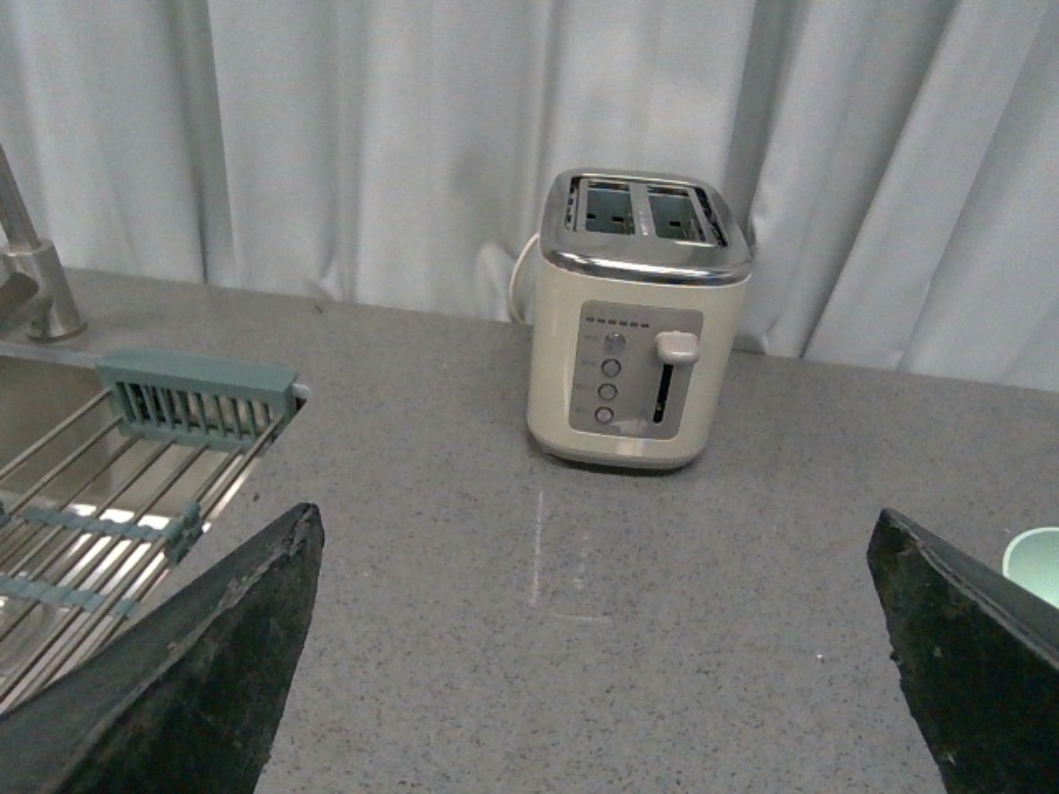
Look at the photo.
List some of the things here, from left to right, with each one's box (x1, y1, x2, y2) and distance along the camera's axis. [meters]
1. white curtain: [0, 0, 1059, 389], 0.591 m
2. metal faucet: [0, 146, 84, 342], 0.633 m
3. metal sink: [0, 356, 280, 711], 0.553 m
4. cream toaster: [528, 169, 750, 468], 0.437 m
5. light green bowl: [1003, 528, 1059, 609], 0.423 m

